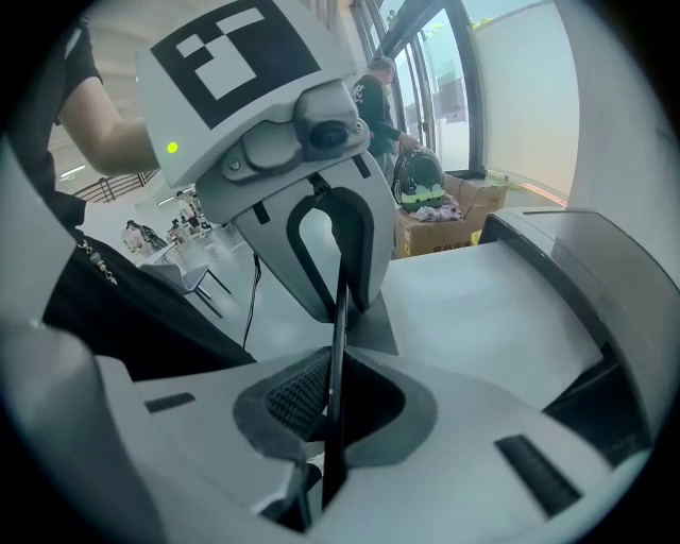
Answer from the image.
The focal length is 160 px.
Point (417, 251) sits 98.5 centimetres from the camera.
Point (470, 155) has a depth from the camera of 96.3 centimetres.
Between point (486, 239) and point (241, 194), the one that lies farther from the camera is point (486, 239).
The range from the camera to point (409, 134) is 187.0 centimetres.
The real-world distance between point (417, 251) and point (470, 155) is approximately 104.3 centimetres.
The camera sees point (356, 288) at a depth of 12.7 centimetres.
